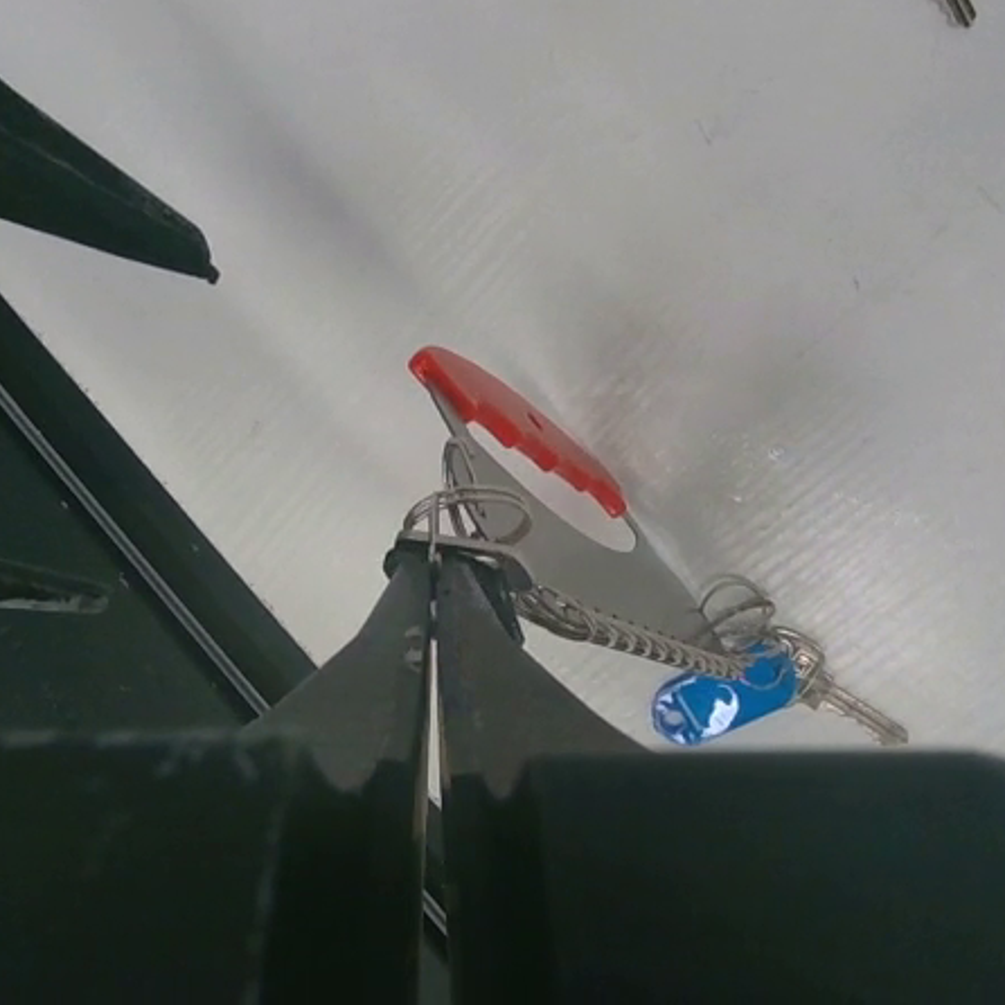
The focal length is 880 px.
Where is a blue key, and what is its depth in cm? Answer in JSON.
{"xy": [697, 706], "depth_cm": 28.5}
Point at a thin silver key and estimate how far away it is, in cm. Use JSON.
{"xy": [816, 683], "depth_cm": 28.1}
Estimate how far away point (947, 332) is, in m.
0.266
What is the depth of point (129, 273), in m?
0.340
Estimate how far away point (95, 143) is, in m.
0.341
